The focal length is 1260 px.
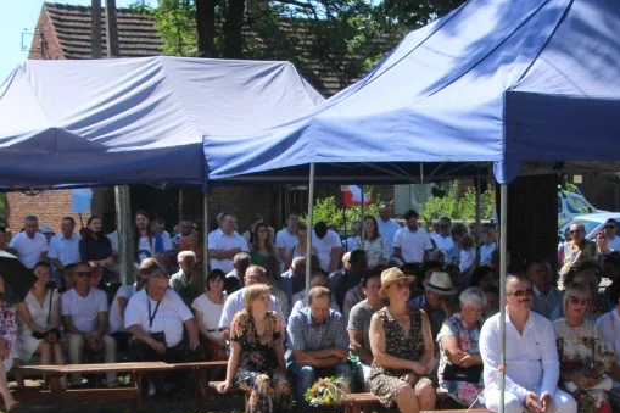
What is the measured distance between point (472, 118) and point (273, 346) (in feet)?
9.71

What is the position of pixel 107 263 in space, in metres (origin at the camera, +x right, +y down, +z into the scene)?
(-2.96, 0.84, 18.62)

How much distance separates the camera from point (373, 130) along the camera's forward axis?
31.2ft

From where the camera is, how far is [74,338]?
1289cm

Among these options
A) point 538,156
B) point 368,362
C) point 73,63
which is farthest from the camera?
point 73,63

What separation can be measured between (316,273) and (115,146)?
265cm

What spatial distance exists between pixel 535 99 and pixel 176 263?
10962 millimetres

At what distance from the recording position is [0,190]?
577 inches

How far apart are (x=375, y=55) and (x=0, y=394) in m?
20.1

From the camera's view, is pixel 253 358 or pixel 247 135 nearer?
pixel 253 358

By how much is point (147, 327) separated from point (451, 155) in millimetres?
5104

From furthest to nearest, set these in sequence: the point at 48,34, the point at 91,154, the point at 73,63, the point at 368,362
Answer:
the point at 48,34, the point at 73,63, the point at 91,154, the point at 368,362

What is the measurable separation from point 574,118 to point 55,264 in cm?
1156

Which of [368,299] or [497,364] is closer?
[497,364]

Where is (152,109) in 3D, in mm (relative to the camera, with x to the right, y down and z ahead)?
(-1744, -1080, 14194)

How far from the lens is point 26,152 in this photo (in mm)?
12722

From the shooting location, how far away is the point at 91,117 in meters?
13.7

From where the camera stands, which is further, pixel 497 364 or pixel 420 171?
pixel 420 171

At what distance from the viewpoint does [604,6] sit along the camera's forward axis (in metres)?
10.0

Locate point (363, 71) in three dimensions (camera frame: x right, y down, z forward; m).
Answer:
(1.27, -3.19, 29.96)

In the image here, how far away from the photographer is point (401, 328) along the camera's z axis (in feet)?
31.8

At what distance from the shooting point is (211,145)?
12635 millimetres

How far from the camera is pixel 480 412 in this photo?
8666 millimetres
